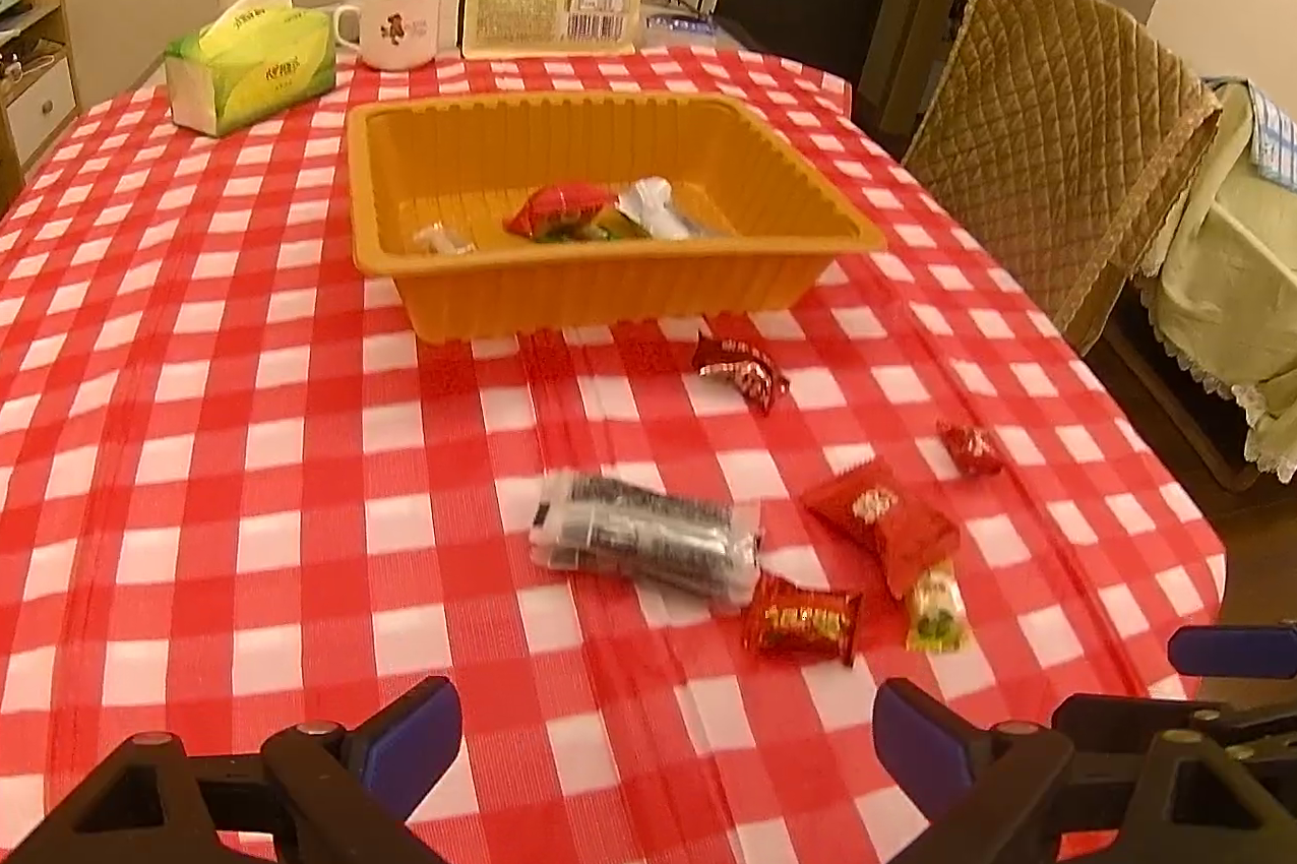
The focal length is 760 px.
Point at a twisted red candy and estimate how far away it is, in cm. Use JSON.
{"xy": [740, 367], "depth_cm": 37.4}
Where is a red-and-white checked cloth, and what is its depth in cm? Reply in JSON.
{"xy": [180, 430], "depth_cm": 31.0}
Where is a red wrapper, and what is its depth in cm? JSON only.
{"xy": [559, 209], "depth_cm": 40.4}
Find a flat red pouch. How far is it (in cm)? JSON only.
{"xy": [882, 520], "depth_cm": 30.8}
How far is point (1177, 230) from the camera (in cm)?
158.8
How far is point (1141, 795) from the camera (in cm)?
7.1
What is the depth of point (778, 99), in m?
0.696
